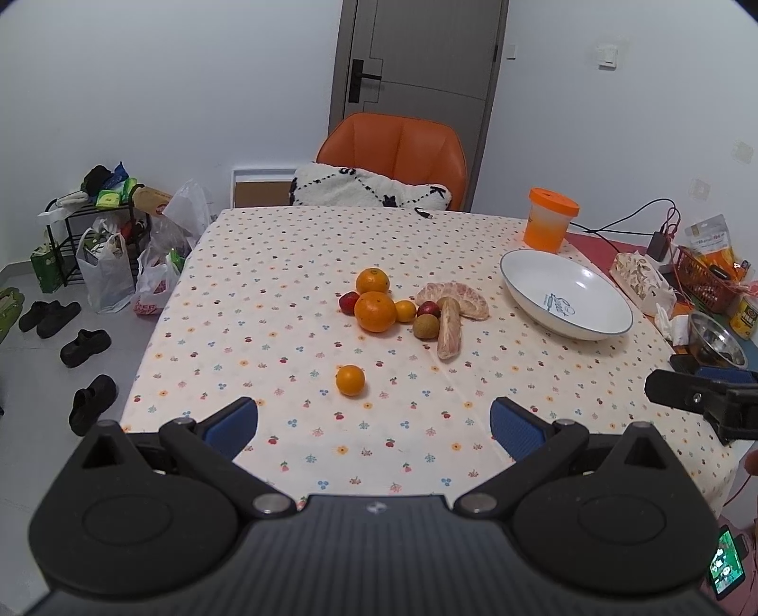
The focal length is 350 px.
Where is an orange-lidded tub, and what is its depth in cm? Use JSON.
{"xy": [551, 214], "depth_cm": 56.8}
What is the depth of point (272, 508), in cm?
5.8
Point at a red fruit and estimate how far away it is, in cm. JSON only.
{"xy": [348, 300], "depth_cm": 37.5}
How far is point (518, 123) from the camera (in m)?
1.46
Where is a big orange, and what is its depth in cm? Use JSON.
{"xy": [374, 309], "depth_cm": 34.6}
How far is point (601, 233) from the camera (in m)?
1.08
